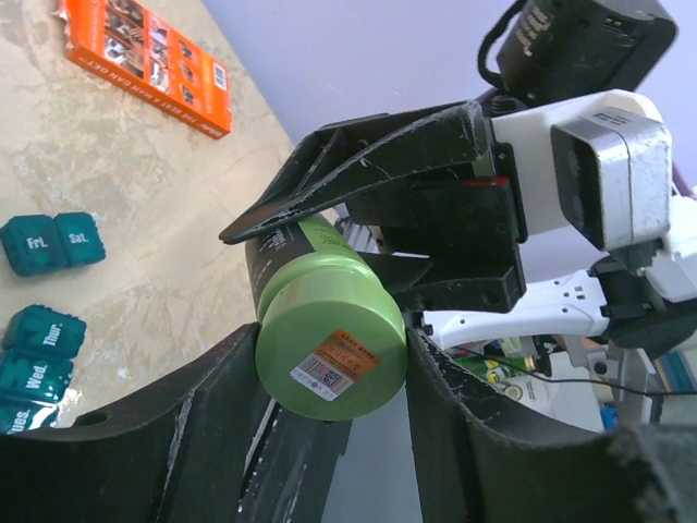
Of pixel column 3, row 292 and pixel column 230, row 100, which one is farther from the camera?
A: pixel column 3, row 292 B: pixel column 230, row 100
B
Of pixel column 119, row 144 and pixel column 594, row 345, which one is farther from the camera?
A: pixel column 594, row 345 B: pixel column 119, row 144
A
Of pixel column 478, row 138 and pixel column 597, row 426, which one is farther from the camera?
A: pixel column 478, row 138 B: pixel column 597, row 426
B
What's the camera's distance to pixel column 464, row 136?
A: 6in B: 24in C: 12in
A
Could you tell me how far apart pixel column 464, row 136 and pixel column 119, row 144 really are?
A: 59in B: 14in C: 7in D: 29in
B
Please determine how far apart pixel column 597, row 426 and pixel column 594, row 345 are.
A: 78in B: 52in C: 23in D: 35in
A
